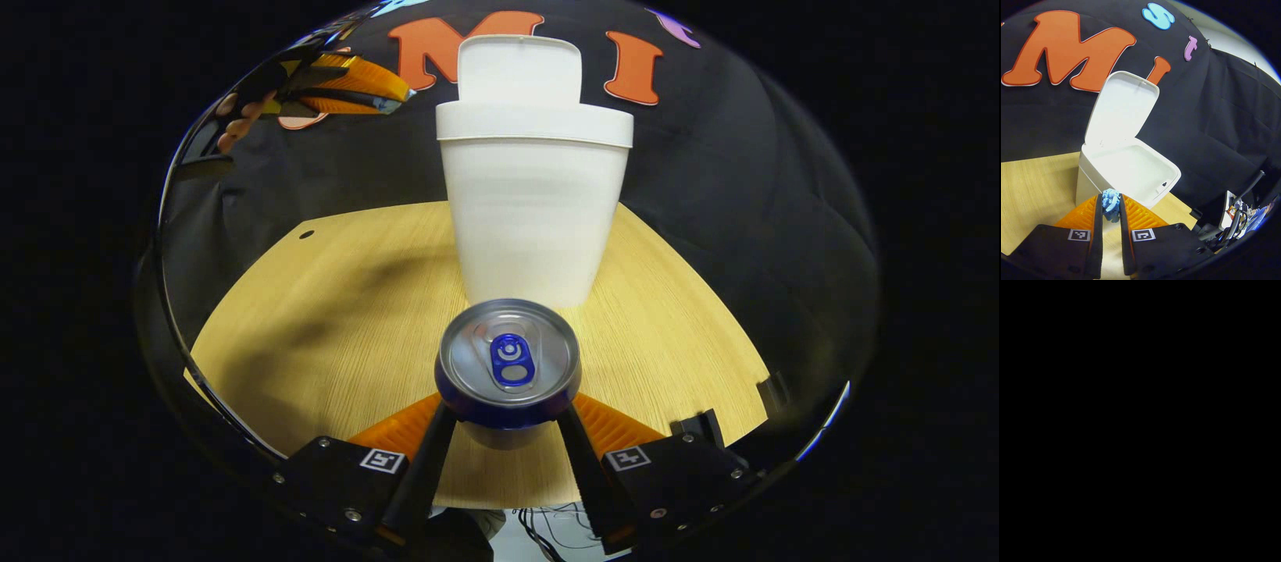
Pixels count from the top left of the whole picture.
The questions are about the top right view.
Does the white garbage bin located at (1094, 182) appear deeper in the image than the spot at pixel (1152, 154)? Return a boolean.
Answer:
false
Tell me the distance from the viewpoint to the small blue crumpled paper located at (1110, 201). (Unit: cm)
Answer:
The camera is 11.4 centimeters from the small blue crumpled paper located at (1110, 201).
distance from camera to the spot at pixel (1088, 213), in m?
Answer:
About 0.082 meters.
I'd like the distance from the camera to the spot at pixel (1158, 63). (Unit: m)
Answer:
0.500 meters from the camera.
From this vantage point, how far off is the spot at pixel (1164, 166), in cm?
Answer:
I'd say 34.9 centimeters.
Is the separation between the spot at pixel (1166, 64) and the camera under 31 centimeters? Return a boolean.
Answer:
false
